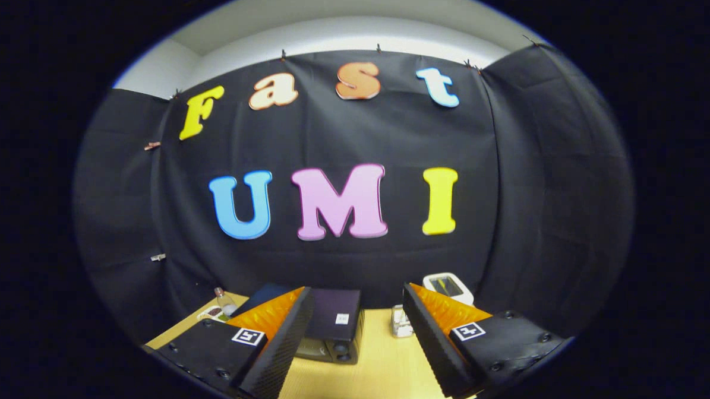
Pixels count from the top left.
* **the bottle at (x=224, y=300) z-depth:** 45 cm
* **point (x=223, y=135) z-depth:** 66 cm
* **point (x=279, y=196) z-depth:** 66 cm
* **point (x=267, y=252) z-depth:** 67 cm
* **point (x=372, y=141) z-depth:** 64 cm
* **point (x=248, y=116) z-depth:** 64 cm
